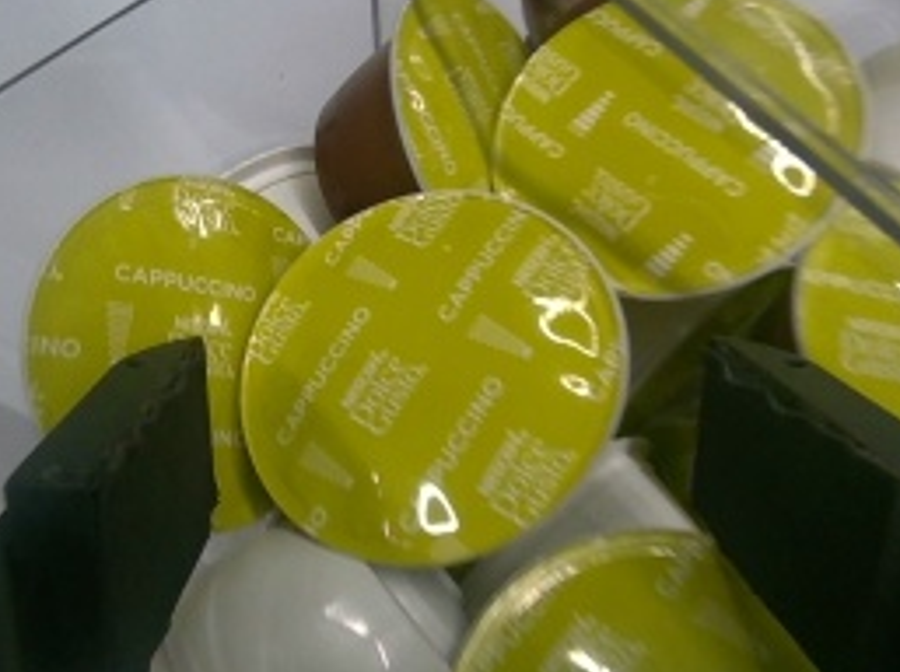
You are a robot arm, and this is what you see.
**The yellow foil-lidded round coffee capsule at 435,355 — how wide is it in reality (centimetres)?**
5.2 centimetres or so.

